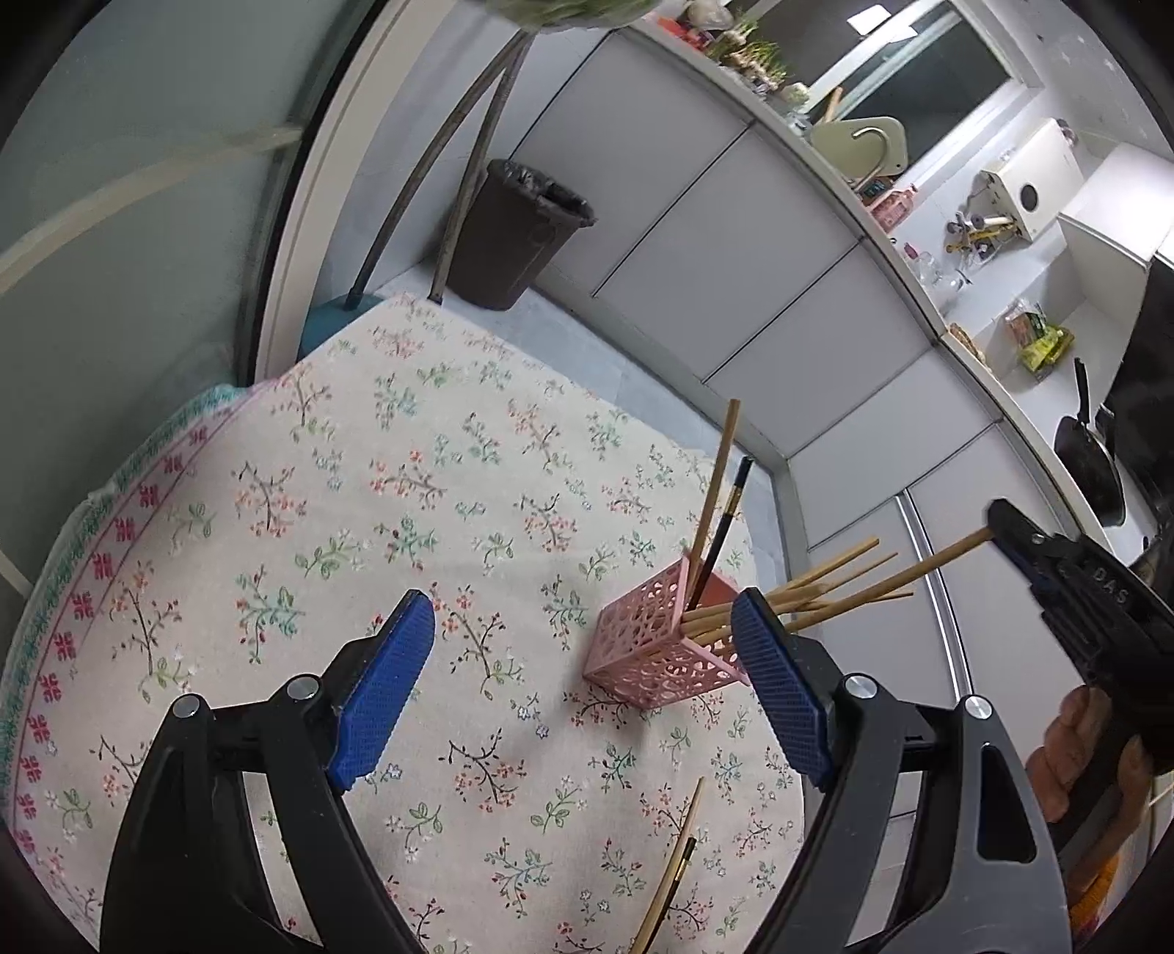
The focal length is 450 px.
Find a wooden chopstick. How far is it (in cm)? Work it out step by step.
Location: (735, 405)
Edge pixels: (686, 595), (736, 399)
Span in the image = sqrt((736 - 686)^2 + (595 - 399)^2) = 202 px
Real span: about 13.7 cm
Distance = focal length * real span / span in the image = 450 * 13.7 / 202 = 30.5 cm
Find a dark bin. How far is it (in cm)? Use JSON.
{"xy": [523, 216], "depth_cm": 79.1}
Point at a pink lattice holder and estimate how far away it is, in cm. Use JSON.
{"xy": [642, 657], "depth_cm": 28.0}
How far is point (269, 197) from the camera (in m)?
0.19
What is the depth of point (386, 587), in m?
0.26
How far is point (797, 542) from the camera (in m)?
1.18
